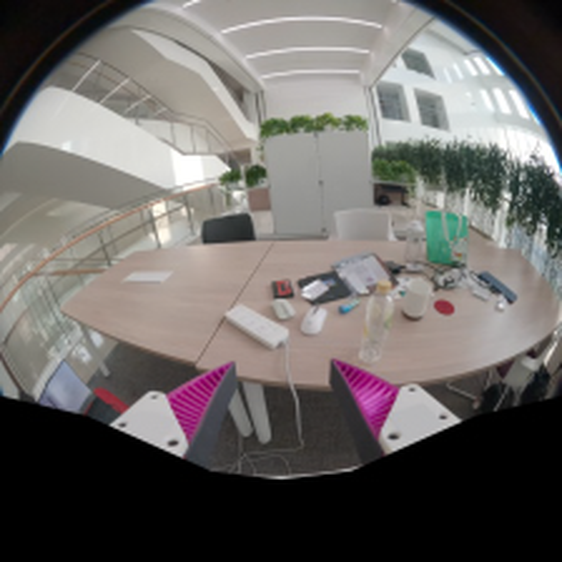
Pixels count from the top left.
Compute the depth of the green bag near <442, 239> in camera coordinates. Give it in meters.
0.832

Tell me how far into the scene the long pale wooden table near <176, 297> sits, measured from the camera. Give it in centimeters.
90.4

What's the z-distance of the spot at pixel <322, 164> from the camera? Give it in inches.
110.0

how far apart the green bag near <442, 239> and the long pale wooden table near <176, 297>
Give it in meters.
1.277

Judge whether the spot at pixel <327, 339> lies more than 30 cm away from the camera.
Yes

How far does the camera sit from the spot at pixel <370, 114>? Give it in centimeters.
549.5

